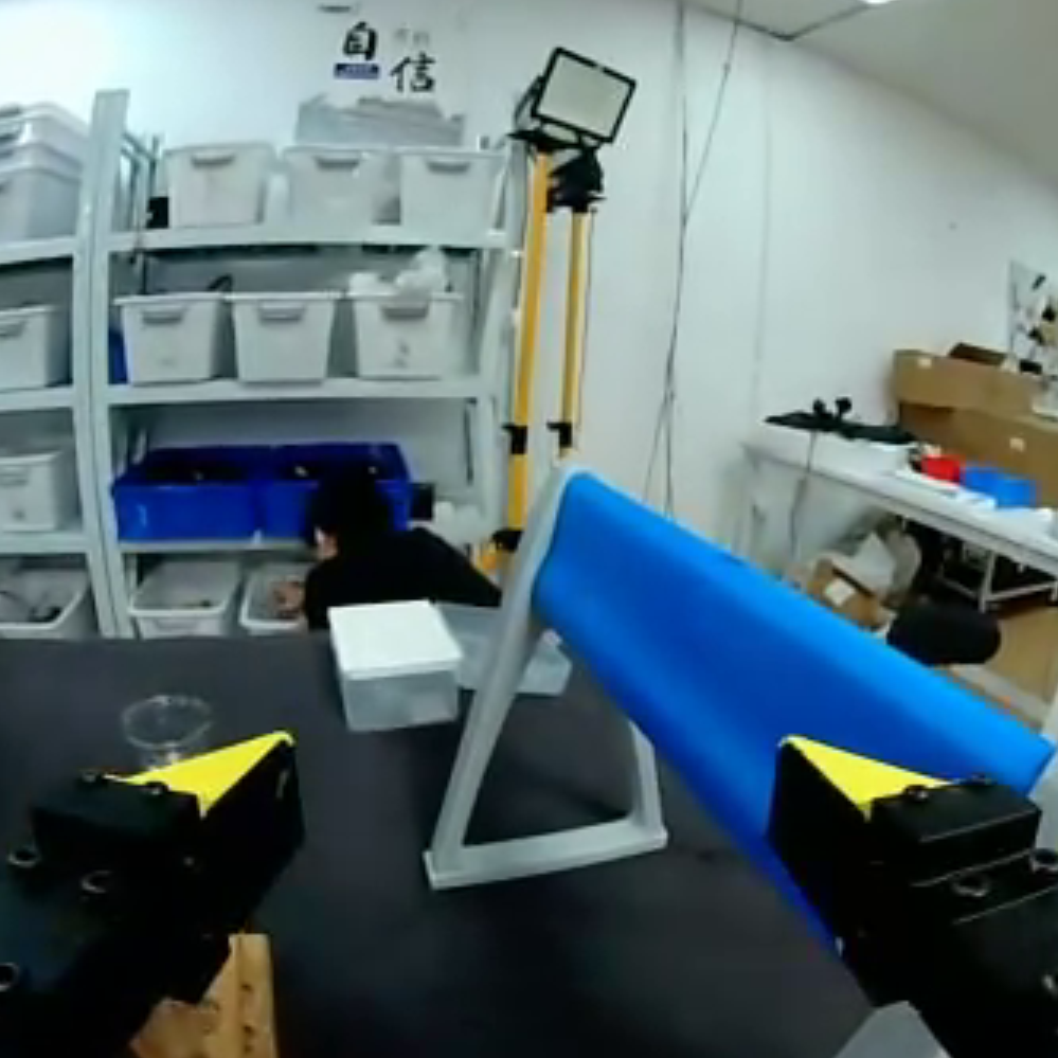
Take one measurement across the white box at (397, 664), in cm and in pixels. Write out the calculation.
True size: about 10.6 cm
Opposite edges: (338, 672), (461, 656)
Size in the image = sqrt((461 - 338)^2 + (672 - 656)^2) = 124 px
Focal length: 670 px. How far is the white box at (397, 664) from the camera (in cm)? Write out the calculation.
Distance = focal length * true size / size in the image = 670 * 10.6 / 124 = 57.3 cm
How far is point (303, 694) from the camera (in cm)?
59.7
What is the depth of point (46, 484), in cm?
152.5
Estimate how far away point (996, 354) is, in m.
3.12
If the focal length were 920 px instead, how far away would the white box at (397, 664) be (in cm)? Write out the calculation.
Distance = focal length * true size / size in the image = 920 * 10.6 / 124 = 78.6 cm
